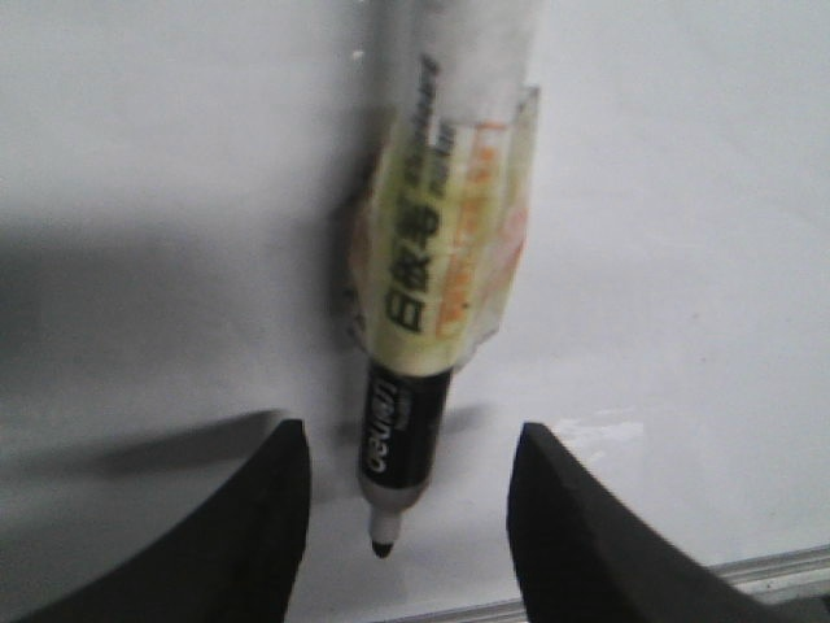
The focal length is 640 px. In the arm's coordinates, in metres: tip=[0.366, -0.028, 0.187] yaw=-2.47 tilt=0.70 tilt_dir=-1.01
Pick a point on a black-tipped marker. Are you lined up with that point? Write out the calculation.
Black-tipped marker: pixel (403, 440)
Where the gripper would land, going straight down: (413, 467)
Error right in the image ~ -0.003 m
Error up in the image ~ 0.003 m
Image right, in the arm's axes = (cos(yaw), sin(yaw)) = (cos(-2.47), sin(-2.47)) = (-0.783, -0.622)
Image up, in the arm's axes = (-sin(yaw), cos(yaw)) = (0.622, -0.783)
Move = error right * image right + error up * image up = -0.003 * (-0.783, -0.622) + 0.003 * (0.622, -0.783) = (0.004, 0.000) m
New position = tip + move = (0.366, -0.028) + (0.004, 0.000) = (0.370, -0.028) m
Distance to move = sqrt(0.004**2 + 0.000**2) = 0.004 m
Lined up (within 0.02 m)? 0.004 < 0.02, so yes
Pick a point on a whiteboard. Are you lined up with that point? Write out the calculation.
Whiteboard: pixel (675, 232)
Where the gripper would land, going straight down: (413, 467)
Error right in the image ~ 0.046 m
Error up in the image ~ 0.042 m
Image right, in the arm's axes = (cos(yaw), sin(yaw)) = (cos(-2.47), sin(-2.47)) = (-0.783, -0.622)
Image up, in the arm's axes = (-sin(yaw), cos(yaw)) = (0.622, -0.783)
Move = error right * image right + error up * image up = 0.046 * (-0.783, -0.622) + 0.042 * (0.622, -0.783) = (-0.010, -0.061) m
New position = tip + move = (0.366, -0.028) + (-0.010, -0.061) = (0.356, -0.089) m
Distance to move = sqrt((-0.010)**2 + (-0.061)**2) = 0.062 m
Lined up (within 0.02 m)? 0.062 >= 0.02, so no
